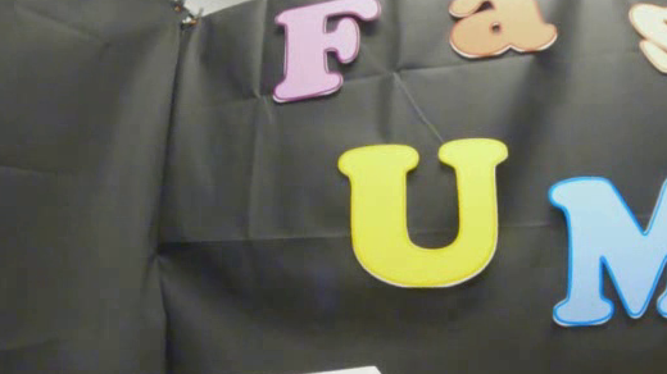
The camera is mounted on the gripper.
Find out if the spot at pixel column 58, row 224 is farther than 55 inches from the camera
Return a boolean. False
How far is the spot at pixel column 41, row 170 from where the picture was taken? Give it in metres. 0.732 metres.
